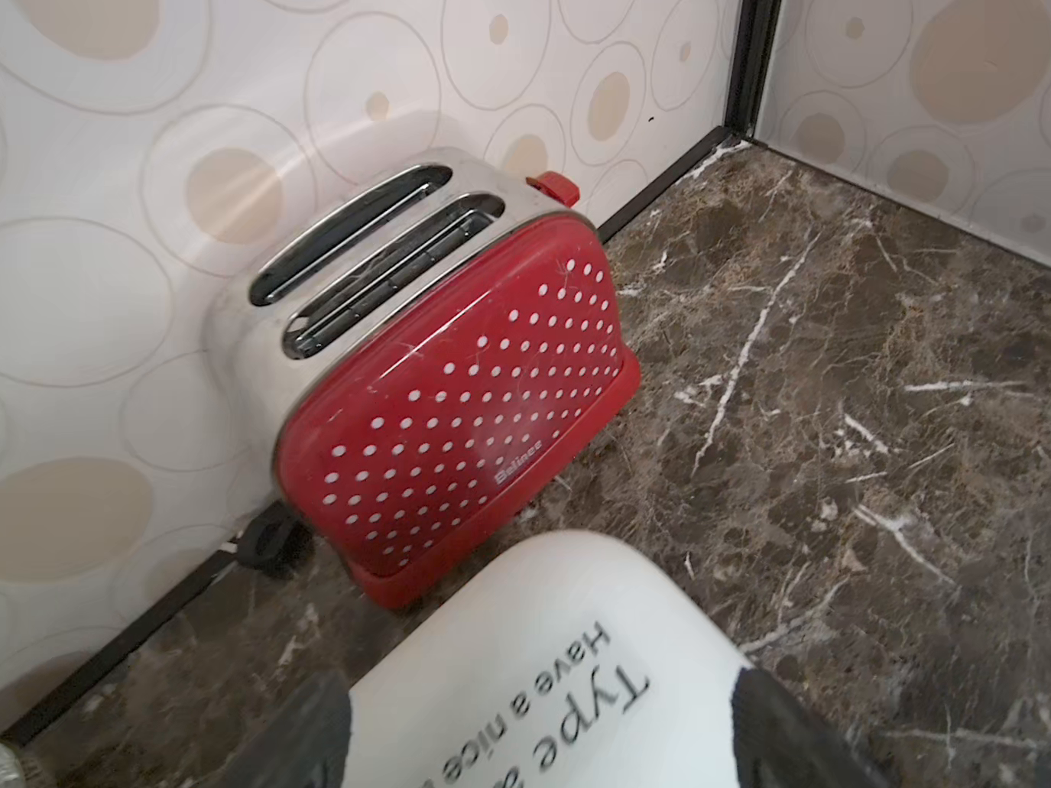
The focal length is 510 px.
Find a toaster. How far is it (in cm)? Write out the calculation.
Position in the image: (424, 361)
Endpoints: (272, 474), (602, 247)
Size in pixels = √((602 - 272)² + (474 - 247)²) = 401 px
Actual size ≈ 22.7 cm
Distance from the camera = focal length × actual size / size in pixels = 510 × 22.7 / 401 = 28.9 cm
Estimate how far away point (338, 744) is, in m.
0.09
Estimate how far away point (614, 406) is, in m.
0.42
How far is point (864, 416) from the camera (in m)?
0.41
